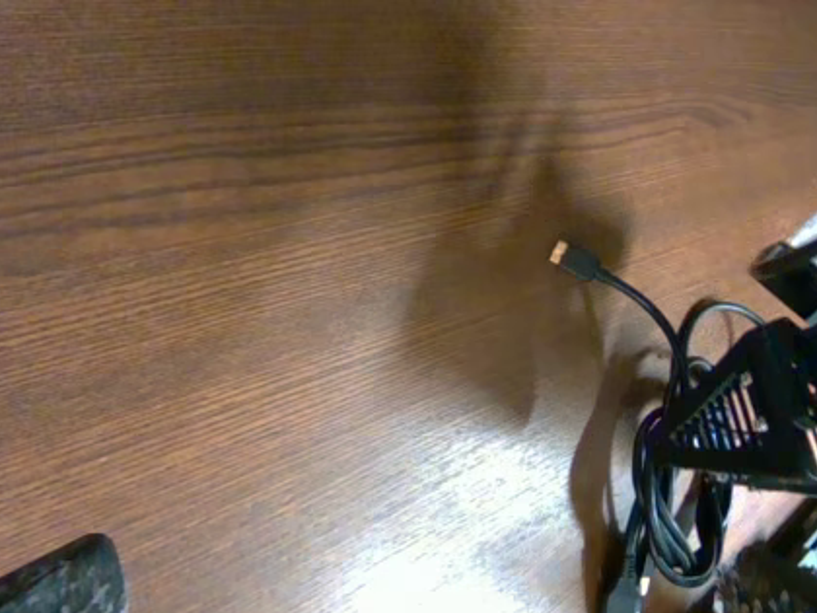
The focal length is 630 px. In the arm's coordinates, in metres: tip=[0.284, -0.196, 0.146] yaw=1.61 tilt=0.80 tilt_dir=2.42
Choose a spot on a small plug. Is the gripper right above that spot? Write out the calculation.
Small plug: pixel (572, 259)
Where the gripper would land: (171, 475)
Error right in the picture ≈ 0.207 m
Error up in the picture ≈ 0.110 m
Picture right, in the arm's axes = (cos(yaw), sin(yaw)) = (cos(1.61), sin(1.61)) = (-0.039, 0.999)
Picture up, in the arm's axes = (-sin(yaw), cos(yaw)) = (-0.999, -0.039)
Move = error right × picture right + error up × picture up = 0.207 × (-0.039, 0.999) + 0.110 × (-0.999, -0.039) = (-0.118, 0.203) m
Goal = tip + move = (0.284, -0.196) + (-0.118, 0.203) = (0.166, 0.007) m
Distance to move = √((-0.118)² + 0.203²) = 0.235 m
Lined up (within 0.02 m)? 0.235 ≥ 0.02, so no
